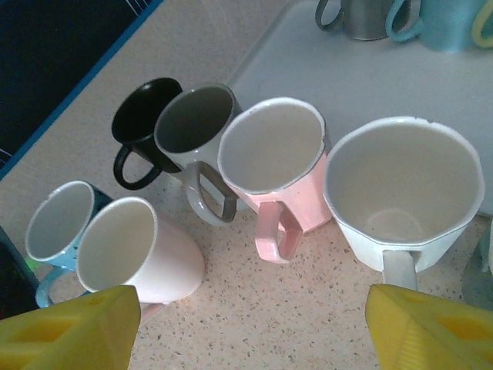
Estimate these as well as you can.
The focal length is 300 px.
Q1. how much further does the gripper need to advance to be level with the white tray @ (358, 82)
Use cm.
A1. ~30.3 cm

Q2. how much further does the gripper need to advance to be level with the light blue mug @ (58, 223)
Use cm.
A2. ~19.5 cm

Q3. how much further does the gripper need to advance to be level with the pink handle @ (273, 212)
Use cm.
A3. ~10.7 cm

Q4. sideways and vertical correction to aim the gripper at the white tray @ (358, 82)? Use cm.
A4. right by 12.8 cm and up by 2.7 cm

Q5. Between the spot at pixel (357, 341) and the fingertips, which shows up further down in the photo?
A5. the spot at pixel (357, 341)

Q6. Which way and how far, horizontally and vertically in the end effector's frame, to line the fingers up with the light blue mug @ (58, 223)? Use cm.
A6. left by 19.9 cm and down by 9.9 cm

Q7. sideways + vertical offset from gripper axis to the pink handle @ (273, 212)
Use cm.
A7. right by 1.5 cm and down by 3.2 cm

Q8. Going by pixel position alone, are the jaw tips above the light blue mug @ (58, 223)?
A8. no

